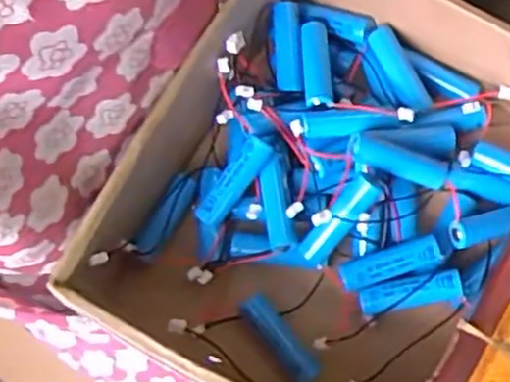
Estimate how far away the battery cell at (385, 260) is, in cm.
34.1
